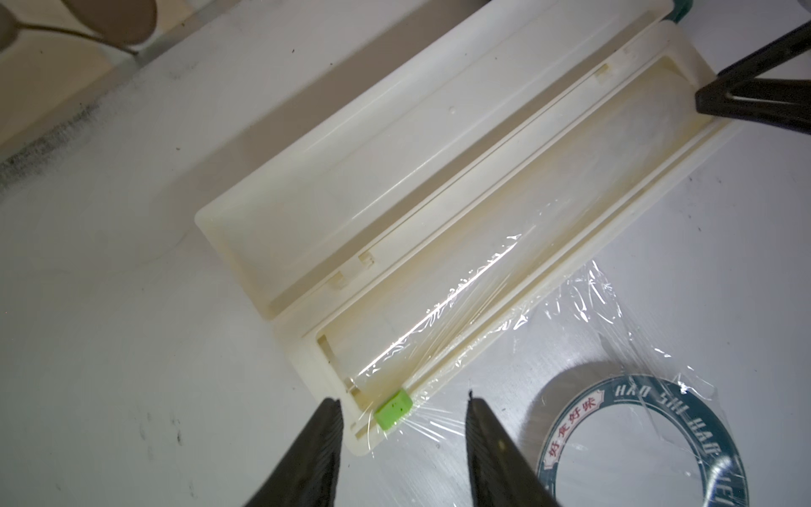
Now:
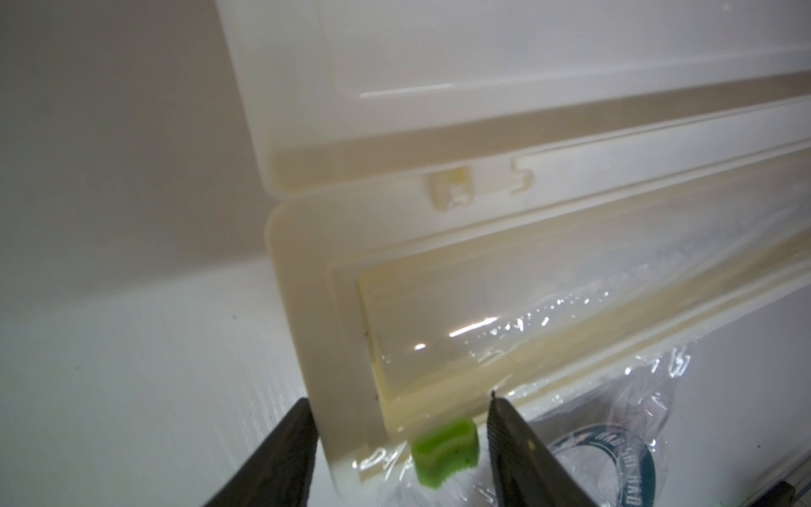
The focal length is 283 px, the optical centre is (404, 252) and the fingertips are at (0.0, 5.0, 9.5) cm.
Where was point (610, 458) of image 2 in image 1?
[650, 410]
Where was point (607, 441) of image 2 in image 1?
[632, 394]
